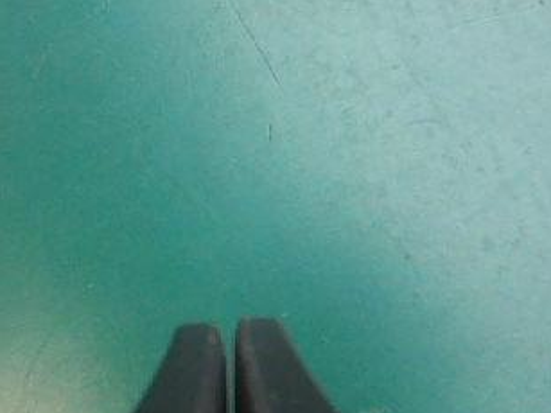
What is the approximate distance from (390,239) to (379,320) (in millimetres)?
27

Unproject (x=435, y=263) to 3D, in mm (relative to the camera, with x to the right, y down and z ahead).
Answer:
(53, 19, 303)

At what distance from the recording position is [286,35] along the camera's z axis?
0.31 metres

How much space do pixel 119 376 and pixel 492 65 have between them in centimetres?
16.7

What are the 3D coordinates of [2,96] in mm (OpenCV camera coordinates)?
(-101, -41, 321)

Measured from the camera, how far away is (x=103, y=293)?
0.31 m

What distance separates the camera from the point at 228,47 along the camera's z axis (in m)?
0.31

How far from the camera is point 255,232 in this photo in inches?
12.18

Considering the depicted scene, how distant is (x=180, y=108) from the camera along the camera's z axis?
314 mm

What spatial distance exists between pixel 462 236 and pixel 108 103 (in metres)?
0.13

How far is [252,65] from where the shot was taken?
0.31 m

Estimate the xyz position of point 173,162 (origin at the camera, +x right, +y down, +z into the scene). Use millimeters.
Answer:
(-36, -16, 314)

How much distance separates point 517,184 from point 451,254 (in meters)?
0.03

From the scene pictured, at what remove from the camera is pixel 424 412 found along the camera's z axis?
0.987ft

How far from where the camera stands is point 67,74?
0.32 m

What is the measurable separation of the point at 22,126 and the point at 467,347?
6.85 inches

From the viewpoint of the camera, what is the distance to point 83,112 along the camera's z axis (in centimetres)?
31.8

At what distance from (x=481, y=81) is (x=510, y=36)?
0.02 metres
